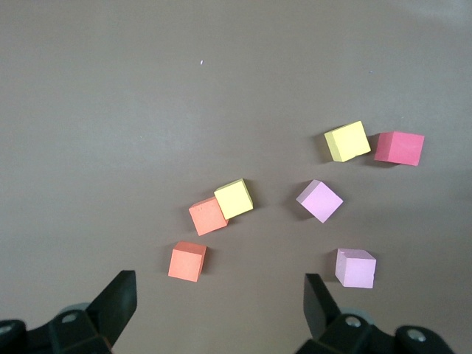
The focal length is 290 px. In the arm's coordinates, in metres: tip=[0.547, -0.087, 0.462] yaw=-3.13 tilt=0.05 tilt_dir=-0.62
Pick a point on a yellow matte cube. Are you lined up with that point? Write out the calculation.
Yellow matte cube: at (233, 197)
Where the gripper would land: (241, 199)
Offset right in the image ≈ -0.017 m
Offset up in the image ≈ 0.004 m
Image right, in the arm's axes = (cos(yaw), sin(yaw)) = (cos(-3.13), sin(-3.13)) = (-1.000, -0.012)
Image up, in the arm's axes = (-sin(yaw), cos(yaw)) = (0.012, -1.000)
Move = offset right * image right + offset up * image up = -0.017 * (-1.000, -0.012) + 0.004 * (0.012, -1.000) = (0.017, -0.004) m
Goal = tip + move = (0.547, -0.087) + (0.017, -0.004) = (0.564, -0.091) m
Distance to move = sqrt(0.017^2 + (-0.004)^2) = 0.017 m
Lined up (within 0.02 m)? 0.017 < 0.02, so yes
